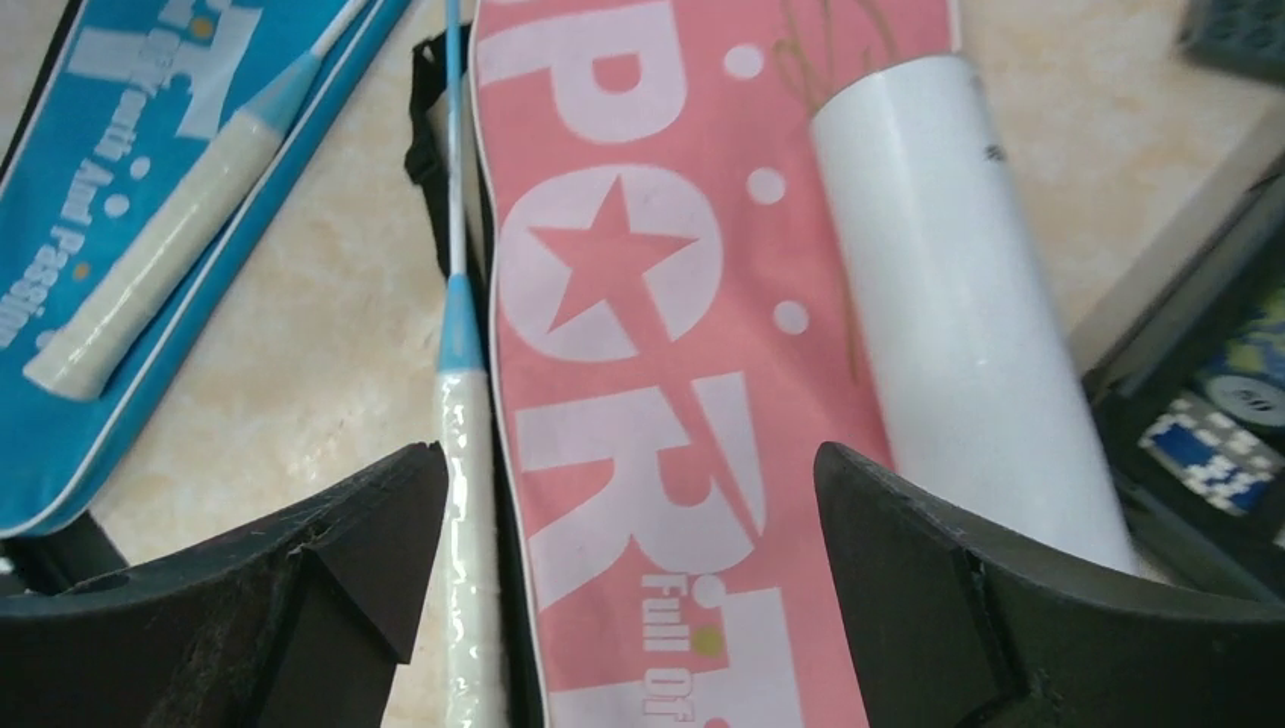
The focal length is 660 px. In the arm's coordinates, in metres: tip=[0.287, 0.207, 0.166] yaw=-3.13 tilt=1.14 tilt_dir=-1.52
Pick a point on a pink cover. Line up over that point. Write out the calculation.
Pink cover: pixel (681, 357)
Spot straight below the gripper: (655, 499)
Offset right in the image ≈ 0.011 m
Offset up in the image ≈ 0.060 m
Image right, in the arm's axes = (cos(yaw), sin(yaw)) = (cos(-3.13), sin(-3.13)) = (-1.000, -0.012)
Image up, in the arm's axes = (-sin(yaw), cos(yaw)) = (0.012, -1.000)
Move = offset right × image right + offset up × image up = 0.011 × (-1.000, -0.012) + 0.060 × (0.012, -1.000) = (-0.010, -0.060) m
Goal = tip + move = (0.287, 0.207) + (-0.010, -0.060) = (0.277, 0.147) m
Length of the move = √((-0.010)² + (-0.060)²) = 0.061 m
Lined up to begin with (within 0.02 m)? 0.061 ≥ 0.02, so no
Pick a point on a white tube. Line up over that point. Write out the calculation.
White tube: pixel (997, 448)
Spot straight below the gripper: (655, 499)
Offset right in the image ≈ 0.116 m
Offset up in the image ≈ 0.013 m
Image right, in the arm's axes = (cos(yaw), sin(yaw)) = (cos(-3.13), sin(-3.13)) = (-1.000, -0.012)
Image up, in the arm's axes = (-sin(yaw), cos(yaw)) = (0.012, -1.000)
Move = offset right × image right + offset up × image up = 0.116 × (-1.000, -0.012) + 0.013 × (0.012, -1.000) = (-0.116, -0.014) m
Goal = tip + move = (0.287, 0.207) + (-0.116, -0.014) = (0.171, 0.193) m
Length of the move = √((-0.116)² + (-0.014)²) = 0.117 m
Lined up to begin with (within 0.02 m)? 0.117 ≥ 0.02, so no
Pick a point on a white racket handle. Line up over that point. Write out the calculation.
White racket handle: pixel (73, 364)
Spot straight below the gripper: (655, 499)
Offset right in the image ≈ -0.280 m
Offset up in the image ≈ 0.064 m
Image right, in the arm's axes = (cos(yaw), sin(yaw)) = (cos(-3.13), sin(-3.13)) = (-1.000, -0.012)
Image up, in the arm's axes = (-sin(yaw), cos(yaw)) = (0.012, -1.000)
Move = offset right × image right + offset up × image up = -0.280 × (-1.000, -0.012) + 0.064 × (0.012, -1.000) = (0.281, -0.061) m
Goal = tip + move = (0.287, 0.207) + (0.281, -0.061) = (0.568, 0.146) m
Length of the move = √(0.281² + (-0.061)²) = 0.288 m
Lined up to begin with (within 0.02 m)? 0.288 ≥ 0.02, so no
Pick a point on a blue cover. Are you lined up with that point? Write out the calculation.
Blue cover: pixel (167, 61)
Spot straight below the gripper: (655, 499)
Offset right in the image ≈ -0.275 m
Offset up in the image ≈ 0.243 m
Image right, in the arm's axes = (cos(yaw), sin(yaw)) = (cos(-3.13), sin(-3.13)) = (-1.000, -0.012)
Image up, in the arm's axes = (-sin(yaw), cos(yaw)) = (0.012, -1.000)
Move = offset right × image right + offset up × image up = -0.275 × (-1.000, -0.012) + 0.243 × (0.012, -1.000) = (0.278, -0.240) m
Goal = tip + move = (0.287, 0.207) + (0.278, -0.240) = (0.565, -0.033) m
Length of the move = √(0.278² + (-0.240)²) = 0.367 m
Lined up (within 0.02 m)? 0.367 ≥ 0.02, so no
